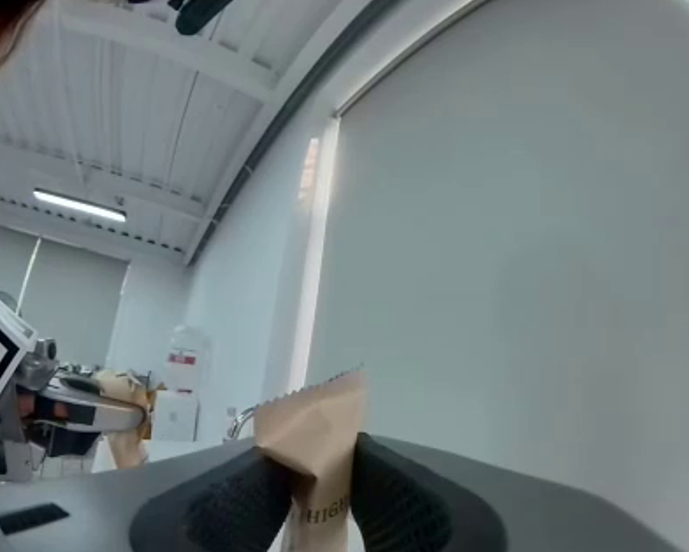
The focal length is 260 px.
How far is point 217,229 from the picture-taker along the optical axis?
3042 mm

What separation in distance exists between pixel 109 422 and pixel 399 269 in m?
0.76

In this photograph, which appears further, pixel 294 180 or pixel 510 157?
pixel 294 180

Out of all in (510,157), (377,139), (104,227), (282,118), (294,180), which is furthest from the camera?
(104,227)

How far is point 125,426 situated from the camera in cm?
18.1

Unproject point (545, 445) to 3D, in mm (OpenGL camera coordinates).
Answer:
(381, -301, -377)

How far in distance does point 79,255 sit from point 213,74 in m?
3.96

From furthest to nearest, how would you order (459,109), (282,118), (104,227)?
1. (104,227)
2. (282,118)
3. (459,109)

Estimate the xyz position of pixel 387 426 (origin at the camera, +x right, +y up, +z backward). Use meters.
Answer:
(0.123, -0.402, -0.652)

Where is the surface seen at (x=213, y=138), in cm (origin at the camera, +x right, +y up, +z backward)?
(-114.0, 126.1, -209.4)

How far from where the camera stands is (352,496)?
8.9cm

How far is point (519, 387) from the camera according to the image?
1.504 feet

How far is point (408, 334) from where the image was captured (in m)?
0.71

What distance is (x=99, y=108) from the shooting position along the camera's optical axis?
1587 mm

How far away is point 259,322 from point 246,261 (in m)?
0.55

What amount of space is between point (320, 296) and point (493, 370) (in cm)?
72.8

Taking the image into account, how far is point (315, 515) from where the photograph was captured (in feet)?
0.26

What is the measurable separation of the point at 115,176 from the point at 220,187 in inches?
56.36

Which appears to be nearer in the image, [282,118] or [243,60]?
[243,60]

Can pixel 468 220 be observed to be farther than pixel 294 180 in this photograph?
No

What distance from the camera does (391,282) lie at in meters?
0.82

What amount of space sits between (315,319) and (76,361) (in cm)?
448.8

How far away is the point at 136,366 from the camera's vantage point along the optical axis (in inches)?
126.92
